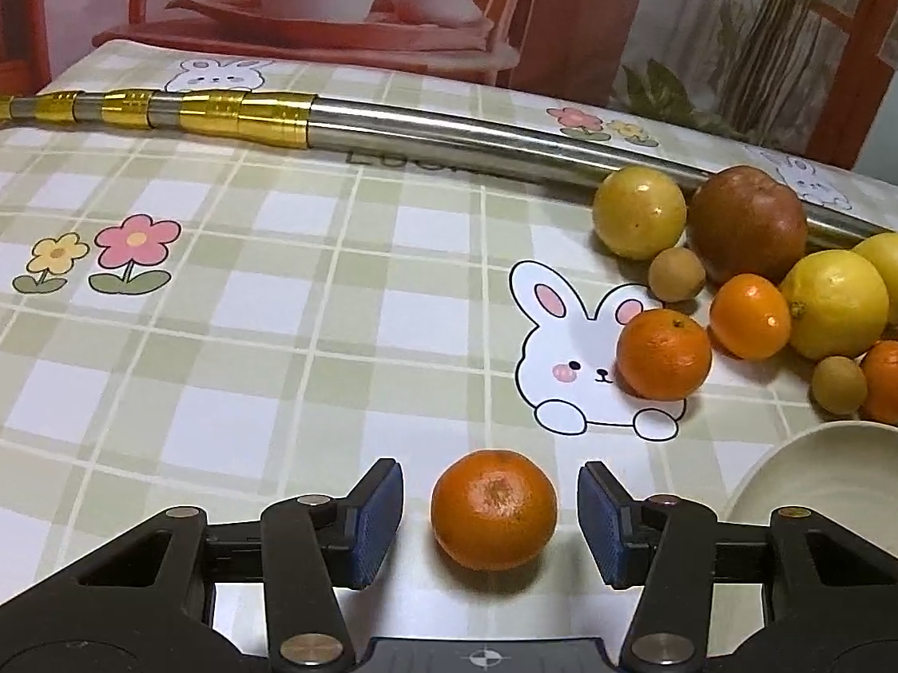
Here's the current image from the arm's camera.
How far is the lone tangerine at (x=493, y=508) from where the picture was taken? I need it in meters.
~0.148 m
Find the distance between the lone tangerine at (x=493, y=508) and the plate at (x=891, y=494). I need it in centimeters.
~16.6 cm
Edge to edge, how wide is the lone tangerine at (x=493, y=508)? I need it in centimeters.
~3.4 cm
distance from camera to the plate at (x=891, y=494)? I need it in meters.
~0.190 m
